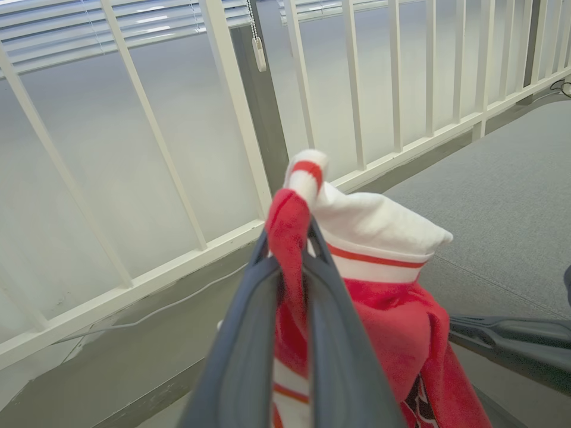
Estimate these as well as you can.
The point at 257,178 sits seventy-eight centimetres from the camera.
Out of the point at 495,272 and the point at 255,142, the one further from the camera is the point at 255,142.
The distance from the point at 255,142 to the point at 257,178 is ten centimetres.
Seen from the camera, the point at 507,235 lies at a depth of forty-seven centimetres.
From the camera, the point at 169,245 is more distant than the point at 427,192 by thirty-five centimetres.
